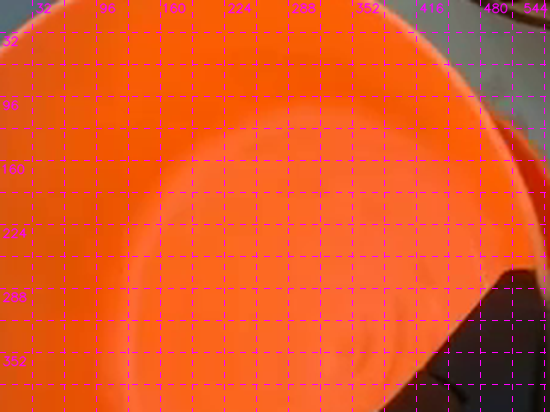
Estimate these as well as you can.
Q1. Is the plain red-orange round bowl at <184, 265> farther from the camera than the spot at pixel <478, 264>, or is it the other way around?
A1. plain red-orange round bowl at <184, 265>

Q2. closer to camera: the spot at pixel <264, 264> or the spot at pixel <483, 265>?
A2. spot at pixel <483, 265>

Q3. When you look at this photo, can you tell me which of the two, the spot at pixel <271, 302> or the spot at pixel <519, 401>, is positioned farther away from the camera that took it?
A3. spot at pixel <271, 302>

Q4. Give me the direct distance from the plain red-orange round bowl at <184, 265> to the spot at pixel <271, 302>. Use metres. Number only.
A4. 0.019

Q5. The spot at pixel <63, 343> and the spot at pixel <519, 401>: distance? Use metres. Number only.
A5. 0.110

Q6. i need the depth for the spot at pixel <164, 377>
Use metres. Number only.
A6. 0.159

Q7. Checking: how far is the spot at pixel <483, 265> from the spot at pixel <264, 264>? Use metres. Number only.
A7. 0.042

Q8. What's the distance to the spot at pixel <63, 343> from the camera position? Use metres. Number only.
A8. 0.159

